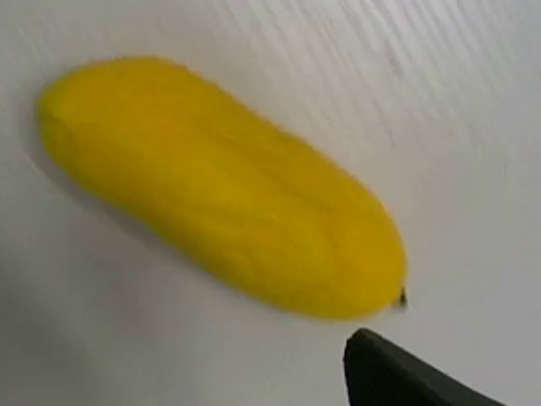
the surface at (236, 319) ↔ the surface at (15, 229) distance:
8.0 centimetres
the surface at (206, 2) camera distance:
22.4 centimetres
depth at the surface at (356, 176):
24.5 centimetres
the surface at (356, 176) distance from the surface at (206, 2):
7.3 centimetres
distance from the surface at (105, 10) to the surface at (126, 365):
11.8 centimetres
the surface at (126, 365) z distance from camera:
24.8 centimetres
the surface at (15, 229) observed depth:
23.0 centimetres
